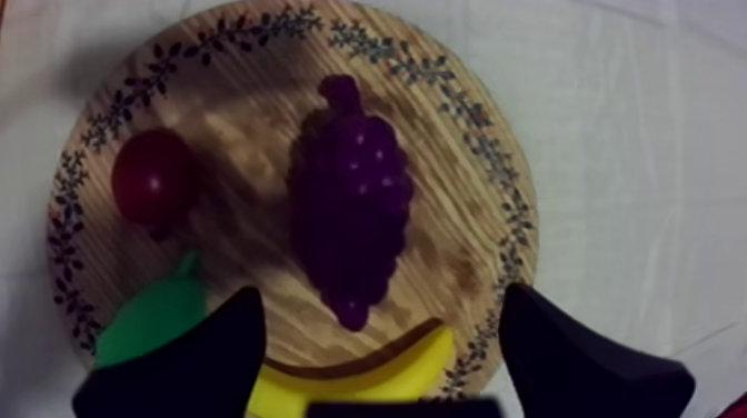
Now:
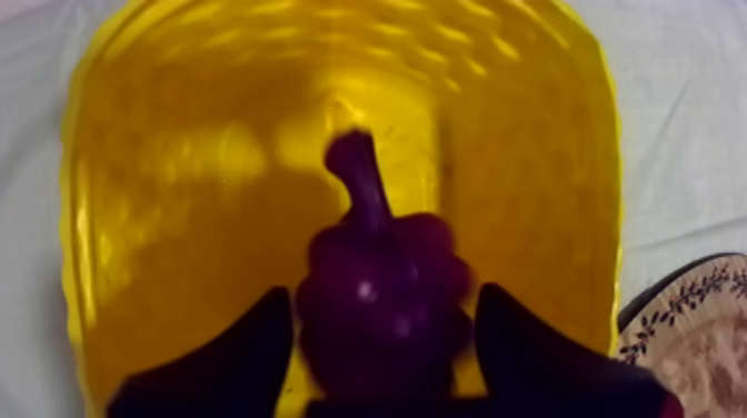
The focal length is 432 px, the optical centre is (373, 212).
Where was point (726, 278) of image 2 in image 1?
[316, 23]
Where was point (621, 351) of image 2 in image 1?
[126, 83]
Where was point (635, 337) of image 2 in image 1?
[144, 69]
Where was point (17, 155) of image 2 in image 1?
out of view
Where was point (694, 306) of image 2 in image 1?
[249, 48]
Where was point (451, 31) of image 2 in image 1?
out of view
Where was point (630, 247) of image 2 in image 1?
out of view
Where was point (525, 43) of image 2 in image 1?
out of view
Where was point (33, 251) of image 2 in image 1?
out of view
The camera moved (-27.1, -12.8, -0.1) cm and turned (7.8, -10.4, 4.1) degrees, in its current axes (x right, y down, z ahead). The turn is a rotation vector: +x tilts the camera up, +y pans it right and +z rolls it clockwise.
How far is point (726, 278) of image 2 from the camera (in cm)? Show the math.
In image 1: (316, 23)
Lens distortion: too large to triangulate
Depth: about 24.8 cm
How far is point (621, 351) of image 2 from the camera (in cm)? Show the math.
In image 1: (126, 83)
Lens distortion: too large to triangulate
Depth: about 24.1 cm
